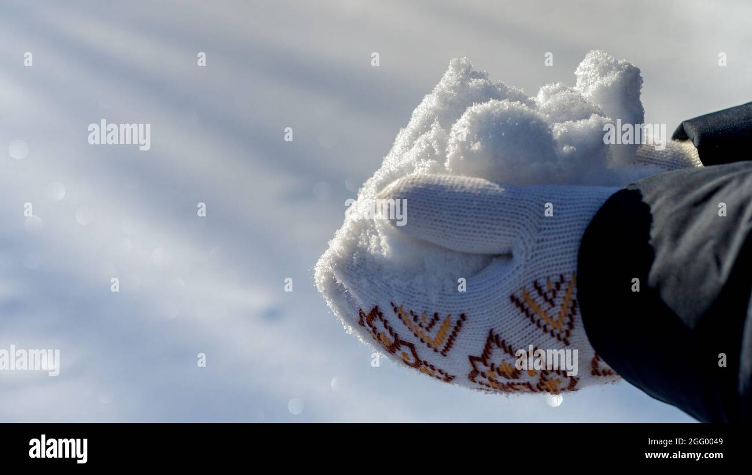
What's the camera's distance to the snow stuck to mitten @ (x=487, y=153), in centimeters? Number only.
54.4
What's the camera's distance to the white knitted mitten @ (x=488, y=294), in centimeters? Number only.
54.1
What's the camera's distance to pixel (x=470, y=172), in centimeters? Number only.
55.7
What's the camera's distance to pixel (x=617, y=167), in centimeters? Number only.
58.8
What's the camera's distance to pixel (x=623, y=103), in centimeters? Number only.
61.3
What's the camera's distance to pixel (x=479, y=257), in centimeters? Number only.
55.3
